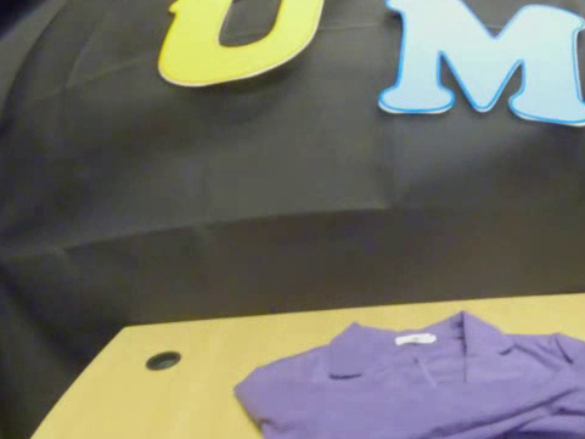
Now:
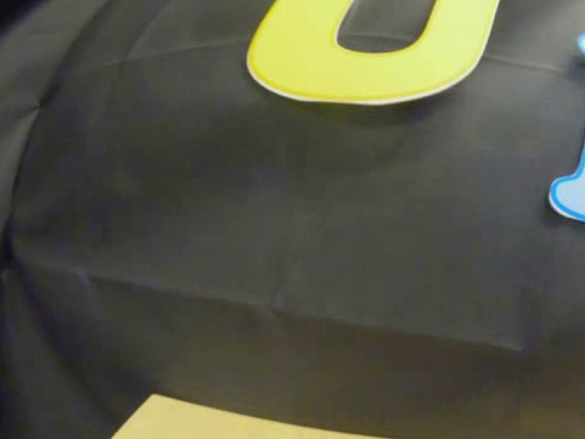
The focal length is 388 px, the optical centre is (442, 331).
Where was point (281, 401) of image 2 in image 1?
[224, 297]
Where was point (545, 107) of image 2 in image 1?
[371, 50]
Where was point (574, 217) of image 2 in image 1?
[400, 111]
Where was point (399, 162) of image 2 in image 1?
[270, 107]
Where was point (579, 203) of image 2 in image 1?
[402, 102]
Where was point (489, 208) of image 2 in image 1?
[335, 120]
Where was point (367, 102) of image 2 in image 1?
[244, 76]
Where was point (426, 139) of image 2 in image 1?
[290, 89]
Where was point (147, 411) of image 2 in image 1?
[118, 339]
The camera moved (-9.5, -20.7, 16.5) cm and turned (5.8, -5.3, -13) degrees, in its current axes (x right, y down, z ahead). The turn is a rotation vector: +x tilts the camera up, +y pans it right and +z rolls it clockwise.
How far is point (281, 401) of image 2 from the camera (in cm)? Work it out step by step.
Same point in image 1: (224, 297)
Lens distortion: too large to triangulate
Estimated depth ≈ 52.7 cm
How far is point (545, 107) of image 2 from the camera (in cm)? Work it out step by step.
Same point in image 1: (371, 50)
Lens distortion: too large to triangulate
Estimated depth ≈ 39.3 cm
